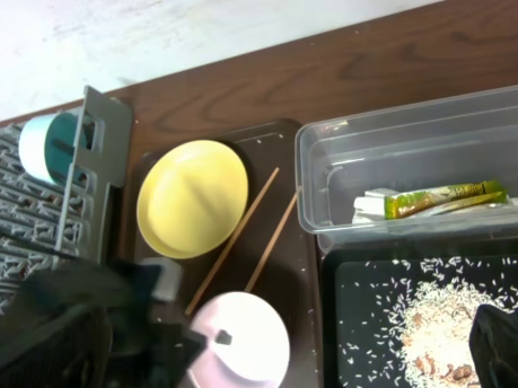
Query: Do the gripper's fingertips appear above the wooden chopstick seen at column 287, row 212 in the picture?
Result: No
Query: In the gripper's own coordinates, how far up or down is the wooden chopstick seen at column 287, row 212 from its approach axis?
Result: Down 6.1 inches
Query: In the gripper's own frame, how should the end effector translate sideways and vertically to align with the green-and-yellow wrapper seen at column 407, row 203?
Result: Right 5.5 inches; down 4.3 inches
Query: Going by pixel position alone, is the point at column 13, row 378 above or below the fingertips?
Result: Below
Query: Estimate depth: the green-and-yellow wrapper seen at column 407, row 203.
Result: 16.8 inches
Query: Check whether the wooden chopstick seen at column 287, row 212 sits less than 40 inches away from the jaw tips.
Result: Yes
